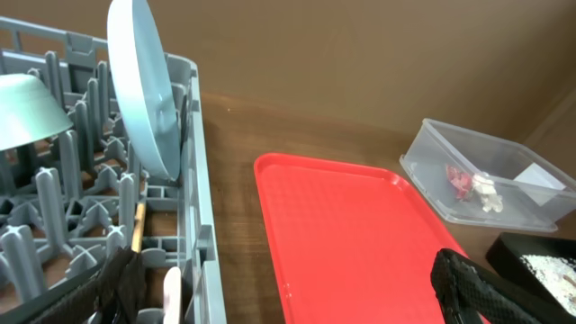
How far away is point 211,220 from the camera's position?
8.24 inches

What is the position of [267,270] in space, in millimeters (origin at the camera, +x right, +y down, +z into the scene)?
(-22, 115, 311)

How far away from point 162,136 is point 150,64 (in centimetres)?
8.2

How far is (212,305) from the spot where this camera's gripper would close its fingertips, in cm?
9.0

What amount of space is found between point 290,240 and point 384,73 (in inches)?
18.74

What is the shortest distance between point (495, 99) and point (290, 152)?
2.086 feet

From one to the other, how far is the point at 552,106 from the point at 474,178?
2.109ft

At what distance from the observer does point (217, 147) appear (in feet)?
1.494

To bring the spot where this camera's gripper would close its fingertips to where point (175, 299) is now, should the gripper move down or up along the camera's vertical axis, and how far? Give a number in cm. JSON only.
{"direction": "down", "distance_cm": 7.2}

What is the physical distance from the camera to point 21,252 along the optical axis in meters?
0.173

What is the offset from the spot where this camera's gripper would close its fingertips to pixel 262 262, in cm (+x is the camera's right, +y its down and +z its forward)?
(-2.8, 7.5, 22.2)

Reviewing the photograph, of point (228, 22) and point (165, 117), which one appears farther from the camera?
point (228, 22)

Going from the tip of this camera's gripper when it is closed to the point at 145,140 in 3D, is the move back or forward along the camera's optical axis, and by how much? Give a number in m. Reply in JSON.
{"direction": "forward", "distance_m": 0.135}

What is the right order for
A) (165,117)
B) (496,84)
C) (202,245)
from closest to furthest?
(202,245) → (165,117) → (496,84)

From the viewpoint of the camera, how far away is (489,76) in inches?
28.60

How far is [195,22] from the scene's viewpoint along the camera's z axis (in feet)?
1.675

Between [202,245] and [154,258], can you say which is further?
[154,258]

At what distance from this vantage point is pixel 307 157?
20.54 inches

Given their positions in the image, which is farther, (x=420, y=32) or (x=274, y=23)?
(x=420, y=32)

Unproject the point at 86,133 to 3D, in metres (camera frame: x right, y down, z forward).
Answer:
(-0.211, -0.030, 0.302)

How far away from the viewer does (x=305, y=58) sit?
0.594m

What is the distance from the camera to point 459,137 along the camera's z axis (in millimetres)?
627

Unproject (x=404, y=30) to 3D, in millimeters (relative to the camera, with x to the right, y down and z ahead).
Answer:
(240, -275, 603)

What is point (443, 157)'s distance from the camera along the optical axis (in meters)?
0.520

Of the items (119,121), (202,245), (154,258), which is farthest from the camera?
(119,121)

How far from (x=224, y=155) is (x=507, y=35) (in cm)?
69.6

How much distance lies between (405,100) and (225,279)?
616mm
